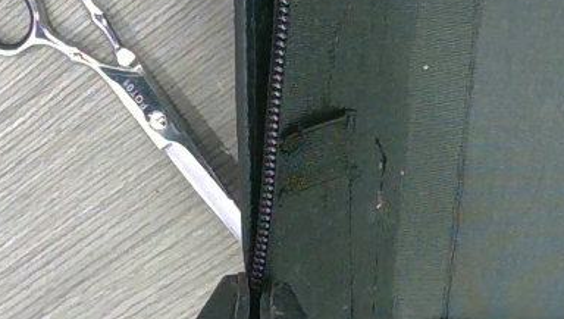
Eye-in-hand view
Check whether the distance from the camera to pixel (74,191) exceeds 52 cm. Nope.
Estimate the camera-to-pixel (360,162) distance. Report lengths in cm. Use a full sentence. Pixel (360,162) lies at roughly 19.5 cm from the camera.
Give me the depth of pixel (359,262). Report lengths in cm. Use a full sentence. The estimated depth of pixel (359,262) from the camera is 20.4 cm.
